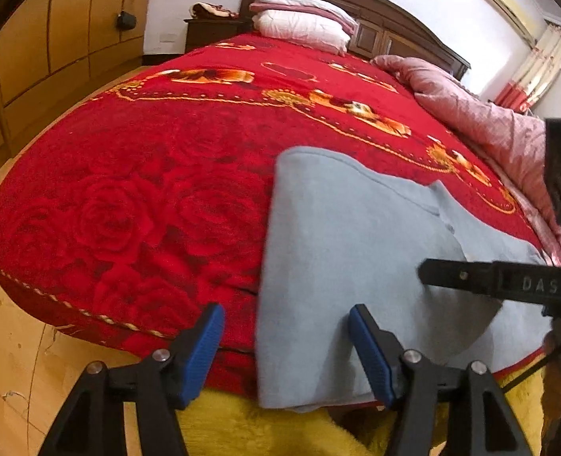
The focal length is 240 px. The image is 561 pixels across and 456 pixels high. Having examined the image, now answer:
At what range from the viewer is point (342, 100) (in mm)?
400

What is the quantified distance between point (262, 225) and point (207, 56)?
639mm

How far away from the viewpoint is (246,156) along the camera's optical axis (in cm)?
21.1

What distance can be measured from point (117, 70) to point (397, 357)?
2.446 metres

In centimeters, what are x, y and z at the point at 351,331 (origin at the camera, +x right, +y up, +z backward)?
(3.6, -5.2, -11.1)

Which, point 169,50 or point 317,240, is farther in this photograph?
point 169,50

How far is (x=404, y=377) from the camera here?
0.203 ft

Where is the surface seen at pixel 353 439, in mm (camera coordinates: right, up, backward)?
(58, -166, -131)

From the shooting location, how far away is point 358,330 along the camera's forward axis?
0.324 ft

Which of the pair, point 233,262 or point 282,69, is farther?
point 282,69

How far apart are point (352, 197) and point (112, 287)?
0.166 m

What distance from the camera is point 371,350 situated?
0.267 feet

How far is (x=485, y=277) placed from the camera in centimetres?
10.1

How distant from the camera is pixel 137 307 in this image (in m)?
0.115

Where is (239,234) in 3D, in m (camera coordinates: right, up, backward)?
(-0.027, -0.004, -0.158)

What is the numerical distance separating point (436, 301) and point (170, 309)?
0.174 metres

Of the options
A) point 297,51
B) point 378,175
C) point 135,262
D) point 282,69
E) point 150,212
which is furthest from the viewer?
point 297,51

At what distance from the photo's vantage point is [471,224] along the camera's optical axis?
23.4 cm

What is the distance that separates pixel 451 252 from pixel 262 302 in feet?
0.525

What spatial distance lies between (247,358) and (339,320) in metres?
0.053

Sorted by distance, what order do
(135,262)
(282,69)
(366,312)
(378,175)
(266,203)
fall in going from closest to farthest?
(366,312) → (135,262) → (266,203) → (378,175) → (282,69)

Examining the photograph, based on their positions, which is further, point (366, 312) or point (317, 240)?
point (317, 240)

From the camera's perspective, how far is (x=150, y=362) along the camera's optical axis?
6.5 centimetres
